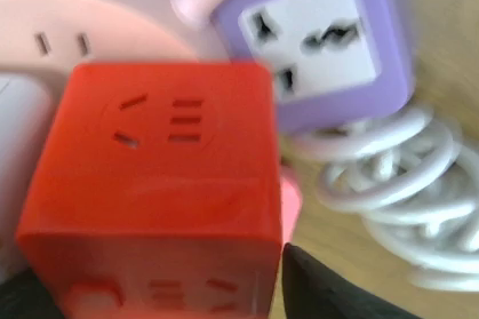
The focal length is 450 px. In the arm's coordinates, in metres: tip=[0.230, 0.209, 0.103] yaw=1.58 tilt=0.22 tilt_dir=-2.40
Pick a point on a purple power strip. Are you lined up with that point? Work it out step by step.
Purple power strip: pixel (318, 12)
Spot straight below the gripper: (178, 257)
Gap right in the picture ≈ 0.036 m
Gap up in the picture ≈ 0.070 m
Picture right, in the arm's axes = (cos(yaw), sin(yaw)) = (cos(1.58), sin(1.58)) = (-0.009, 1.000)
Picture up, in the arm's axes = (-sin(yaw), cos(yaw)) = (-1.000, -0.009)
Move = gap right · picture right + gap up · picture up = 0.036 · (-0.009, 1.000) + 0.070 · (-1.000, -0.009) = (-0.070, 0.035) m
Target = tip + move = (0.230, 0.209) + (-0.070, 0.035) = (0.160, 0.244) m
Distance to move = √((-0.070)² + 0.035²) = 0.078 m
Lined up (within 0.02 m)? 0.078 ≥ 0.02, so no
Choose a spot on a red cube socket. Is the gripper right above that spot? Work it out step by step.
Red cube socket: pixel (150, 232)
Spot straight below the gripper: (178, 257)
Gap right in the picture ≈ 0.001 m
Gap up in the picture ≈ 0.047 m
Picture right, in the arm's axes = (cos(yaw), sin(yaw)) = (cos(1.58), sin(1.58)) = (-0.009, 1.000)
Picture up, in the arm's axes = (-sin(yaw), cos(yaw)) = (-1.000, -0.009)
Move = gap right · picture right + gap up · picture up = 0.001 · (-0.009, 1.000) + 0.047 · (-1.000, -0.009) = (-0.047, 0.001) m
Target = tip + move = (0.230, 0.209) + (-0.047, 0.001) = (0.183, 0.210) m
Distance to move = √((-0.047)² + 0.001²) = 0.047 m
Lined up (within 0.02 m)? 0.047 ≥ 0.02, so no
